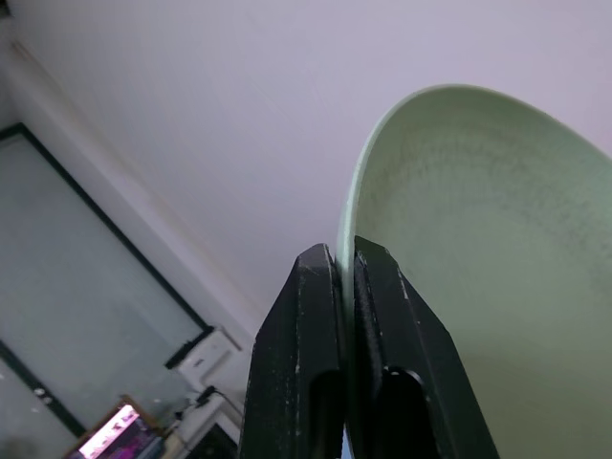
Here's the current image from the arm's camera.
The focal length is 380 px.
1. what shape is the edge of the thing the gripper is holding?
its edge is curved and rounded, like part of a circle or oval.
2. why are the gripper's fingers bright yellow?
they aren't yellow, the gripper's fingers are black.
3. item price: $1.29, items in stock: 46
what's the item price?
the item price is $1.29.
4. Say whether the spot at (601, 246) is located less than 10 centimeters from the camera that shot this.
No.
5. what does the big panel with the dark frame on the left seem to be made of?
it looks like frosted glass.
